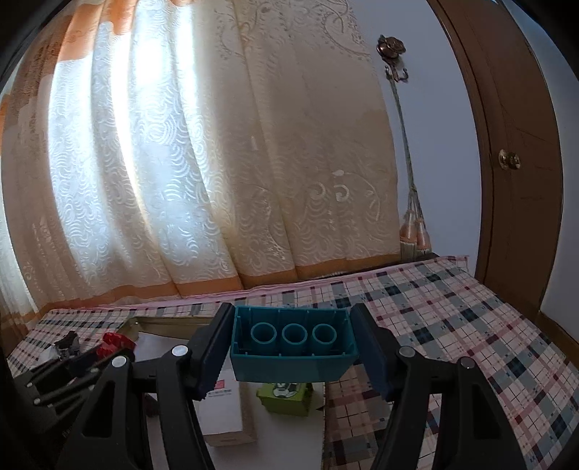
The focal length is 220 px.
camera depth of point (134,298):
42.1 cm
camera depth of point (155,251):
37.8 cm
camera depth of point (280,303):
34.9 cm
